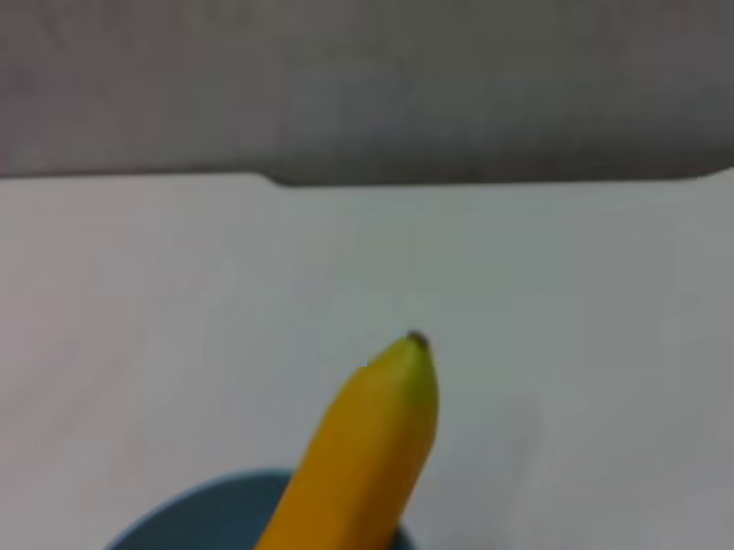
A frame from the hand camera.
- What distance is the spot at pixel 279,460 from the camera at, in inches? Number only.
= 14.3
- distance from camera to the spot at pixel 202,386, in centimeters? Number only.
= 42.2
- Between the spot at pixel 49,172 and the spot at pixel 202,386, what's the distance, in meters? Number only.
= 0.431
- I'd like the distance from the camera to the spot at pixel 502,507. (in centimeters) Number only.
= 31.1
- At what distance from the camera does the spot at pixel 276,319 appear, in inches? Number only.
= 17.8
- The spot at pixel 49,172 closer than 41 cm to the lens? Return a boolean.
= False
